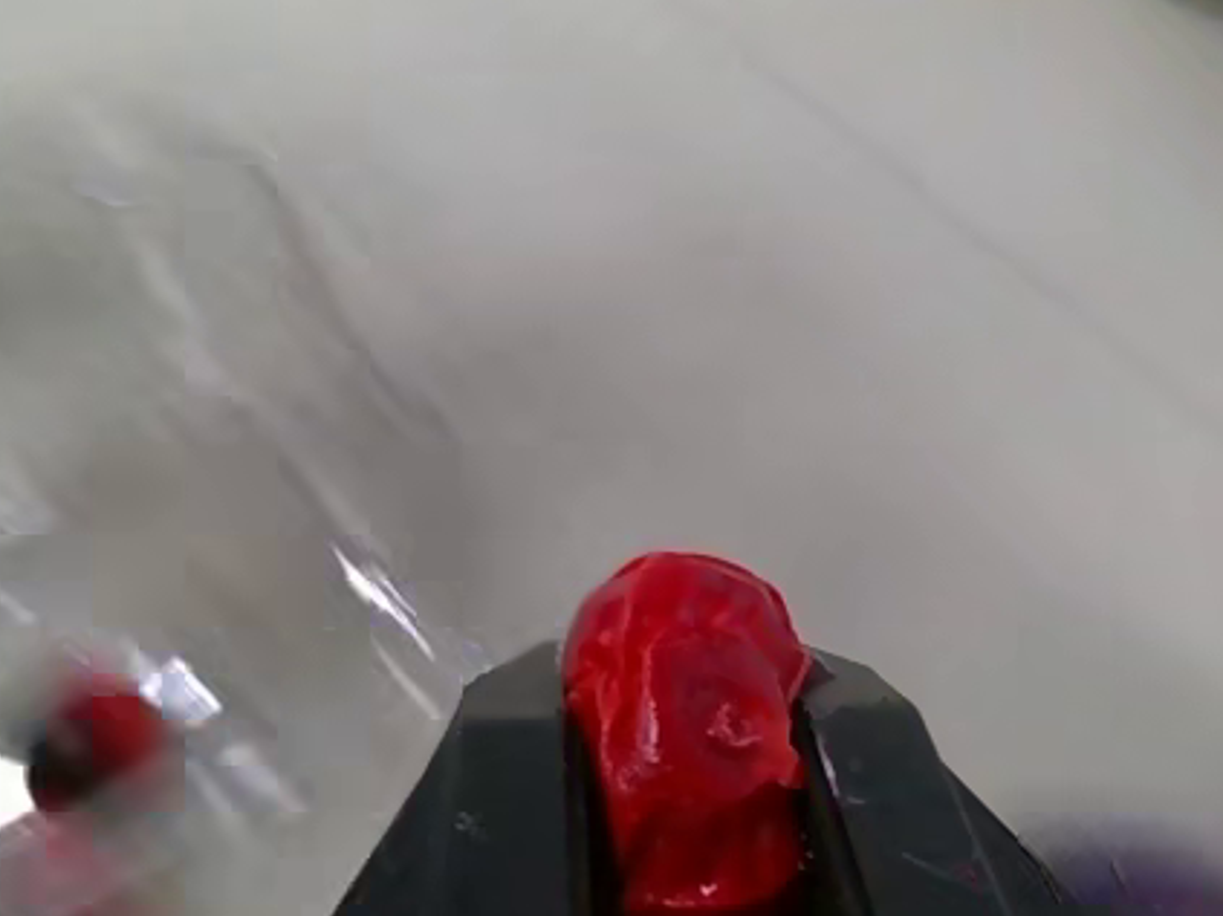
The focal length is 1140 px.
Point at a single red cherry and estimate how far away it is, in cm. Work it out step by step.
Position in the image: (692, 735)
Edges: (595, 784), (800, 792)
Span in pixels = sqrt((800 - 595)^2 + (792 - 784)^2) = 205 px
Actual span: about 1.3 cm
Depth = focal length * actual span / span in pixels = 1140 * 1.3 / 205 = 7.2 cm
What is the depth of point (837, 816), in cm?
6.8
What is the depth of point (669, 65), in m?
0.364
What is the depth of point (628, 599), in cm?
8.2
